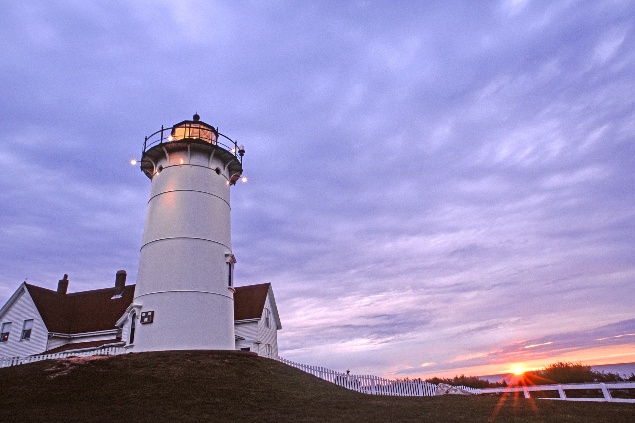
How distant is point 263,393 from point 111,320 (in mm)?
18091

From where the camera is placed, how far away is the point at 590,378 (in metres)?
19.8

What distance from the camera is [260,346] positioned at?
25.8m

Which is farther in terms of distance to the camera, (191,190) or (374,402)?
(191,190)

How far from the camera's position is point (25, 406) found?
1142 centimetres

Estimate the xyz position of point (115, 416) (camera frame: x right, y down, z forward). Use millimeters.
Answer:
(-5635, 5701, 10555)

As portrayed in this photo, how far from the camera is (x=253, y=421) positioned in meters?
10.5

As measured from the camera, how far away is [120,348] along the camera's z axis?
21.0m

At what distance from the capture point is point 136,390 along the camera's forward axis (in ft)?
43.4

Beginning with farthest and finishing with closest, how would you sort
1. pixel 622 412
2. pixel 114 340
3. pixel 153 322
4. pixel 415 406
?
pixel 114 340
pixel 153 322
pixel 415 406
pixel 622 412

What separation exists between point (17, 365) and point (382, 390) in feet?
55.7

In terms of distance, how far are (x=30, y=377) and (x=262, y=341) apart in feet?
46.7

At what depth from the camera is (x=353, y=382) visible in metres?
18.5

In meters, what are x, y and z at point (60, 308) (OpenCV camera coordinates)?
(-19.15, 7.24, 28.28)

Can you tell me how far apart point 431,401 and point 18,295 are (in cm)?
2890

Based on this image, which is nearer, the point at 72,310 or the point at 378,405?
the point at 378,405

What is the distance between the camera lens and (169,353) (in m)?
18.8

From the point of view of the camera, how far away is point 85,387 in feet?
43.8

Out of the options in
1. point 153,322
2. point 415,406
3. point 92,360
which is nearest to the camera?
point 415,406

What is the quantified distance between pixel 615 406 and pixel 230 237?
20.4 metres

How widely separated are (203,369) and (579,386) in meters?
14.9

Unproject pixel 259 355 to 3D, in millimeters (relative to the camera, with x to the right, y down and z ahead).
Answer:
(-3522, 8817, 23188)

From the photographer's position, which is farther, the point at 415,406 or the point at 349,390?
the point at 349,390
